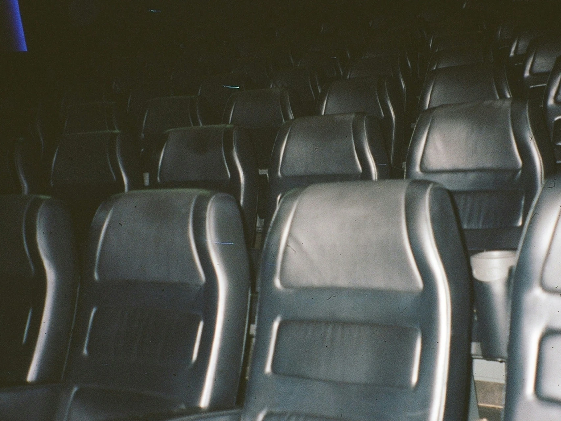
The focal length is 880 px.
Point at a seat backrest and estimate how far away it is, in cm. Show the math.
Pixel: (162, 300)
Opposite edges: (147, 395), (181, 189)
Size in pixels = sqrt((181 - 147)^2 + (395 - 189)^2) = 209 px
Actual size: about 55.5 cm
Distance from the camera = focal length * actual size / size in pixels = 880 * 55.5 / 209 = 233.7 cm
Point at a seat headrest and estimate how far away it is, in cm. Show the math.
Pixel: (342, 247)
Opposite edges: (267, 250), (453, 222)
Size in pixels = sqrt((453 - 267)^2 + (250 - 222)^2) = 188 px
Actual size: about 45.1 cm
Distance from the camera = focal length * actual size / size in pixels = 880 * 45.1 / 188 = 211.1 cm
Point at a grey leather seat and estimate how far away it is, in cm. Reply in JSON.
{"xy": [7, 293], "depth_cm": 272.5}
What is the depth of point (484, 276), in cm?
228.1
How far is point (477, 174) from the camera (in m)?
3.006
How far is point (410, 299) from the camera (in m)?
1.988
